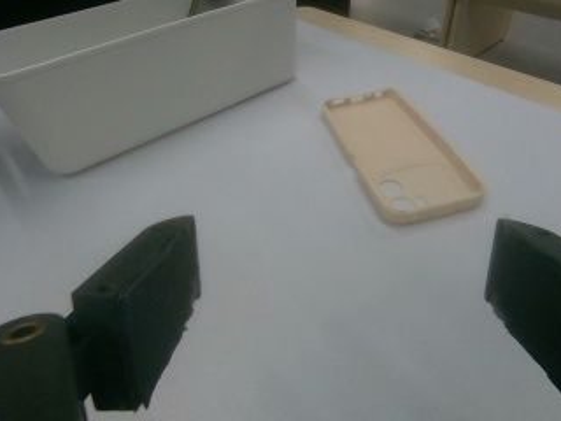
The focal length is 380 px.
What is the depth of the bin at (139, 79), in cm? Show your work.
Actual span ≈ 26.1 cm
Opposite edges: (1, 110), (296, 36)
Span in pixels = √((296 - 1)² + (110 - 36)²) = 304 px
Depth = focal length × actual span / span in pixels = 380 × 26.1 / 304 = 32.6 cm
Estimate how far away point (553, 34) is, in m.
2.101
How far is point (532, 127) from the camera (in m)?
0.347
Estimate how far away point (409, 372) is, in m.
0.200
